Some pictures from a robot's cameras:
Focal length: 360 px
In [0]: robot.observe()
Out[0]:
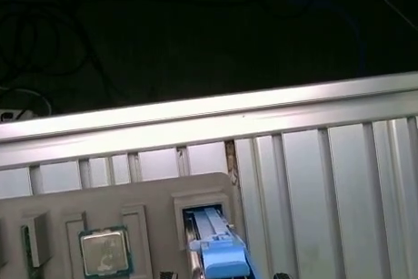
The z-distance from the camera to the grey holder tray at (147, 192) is 28.6 centimeters.
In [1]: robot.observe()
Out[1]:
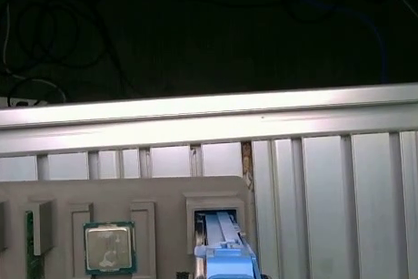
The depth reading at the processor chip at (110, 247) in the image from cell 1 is 25.9 centimeters.
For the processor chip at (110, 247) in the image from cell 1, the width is 3.7 centimeters.
